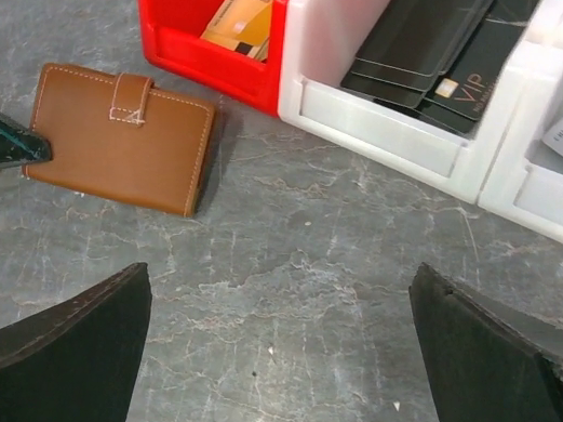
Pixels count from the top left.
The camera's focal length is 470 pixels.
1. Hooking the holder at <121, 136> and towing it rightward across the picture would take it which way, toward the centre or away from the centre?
toward the centre
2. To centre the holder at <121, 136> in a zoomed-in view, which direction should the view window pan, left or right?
left
